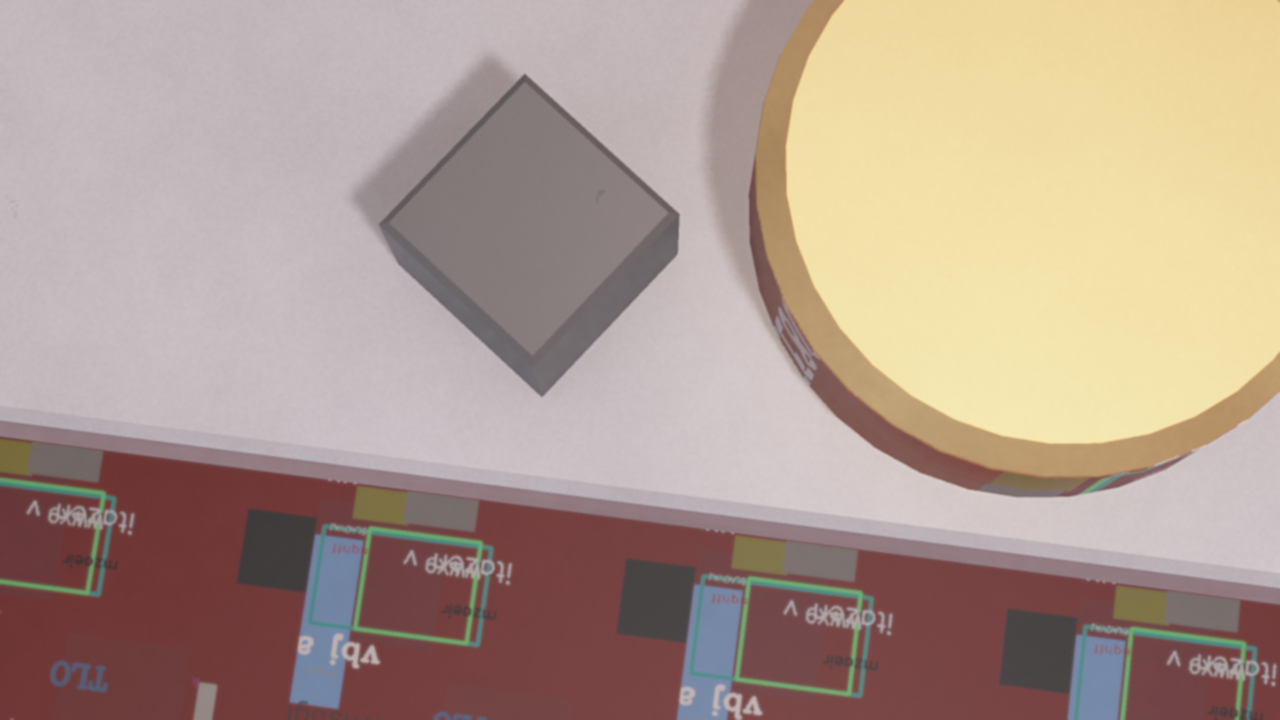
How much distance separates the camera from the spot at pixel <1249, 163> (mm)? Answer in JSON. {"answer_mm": 350}
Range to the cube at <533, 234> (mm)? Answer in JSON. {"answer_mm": 356}
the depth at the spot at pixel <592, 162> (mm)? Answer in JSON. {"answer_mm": 357}
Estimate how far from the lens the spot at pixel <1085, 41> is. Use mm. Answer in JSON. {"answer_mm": 353}
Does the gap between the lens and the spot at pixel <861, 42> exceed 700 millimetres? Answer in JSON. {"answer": false}
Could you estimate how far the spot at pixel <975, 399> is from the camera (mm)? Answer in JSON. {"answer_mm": 345}
